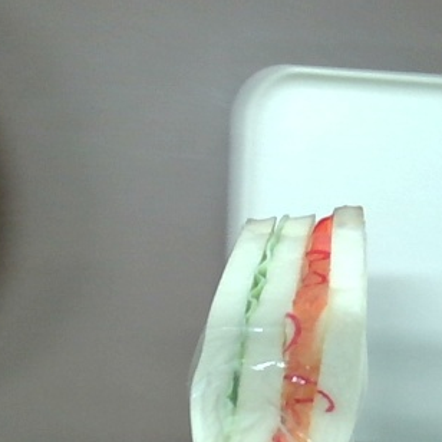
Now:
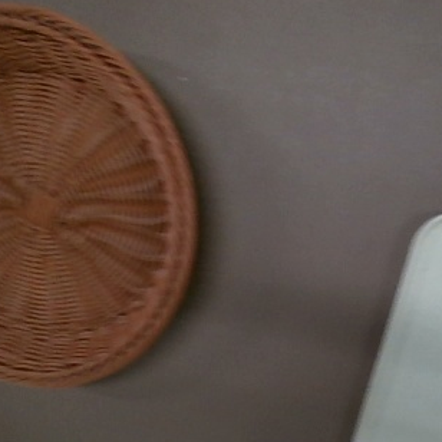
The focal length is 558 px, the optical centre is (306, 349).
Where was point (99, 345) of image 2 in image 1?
out of view
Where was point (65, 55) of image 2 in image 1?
out of view
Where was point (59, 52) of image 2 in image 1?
out of view
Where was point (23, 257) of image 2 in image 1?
out of view
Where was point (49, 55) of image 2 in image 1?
out of view
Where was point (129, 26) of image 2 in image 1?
out of view
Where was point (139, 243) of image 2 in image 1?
out of view
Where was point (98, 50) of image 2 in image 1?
out of view
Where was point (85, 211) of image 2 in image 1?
out of view
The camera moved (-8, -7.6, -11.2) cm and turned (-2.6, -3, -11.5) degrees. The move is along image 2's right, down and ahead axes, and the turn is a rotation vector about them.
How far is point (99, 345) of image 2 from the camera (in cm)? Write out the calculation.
Same point in image 1: out of view, so can't triangulate
Depth ≈ 47.6 cm
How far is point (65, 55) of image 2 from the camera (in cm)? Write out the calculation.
Same point in image 1: out of view, so can't triangulate
Depth ≈ 41.7 cm
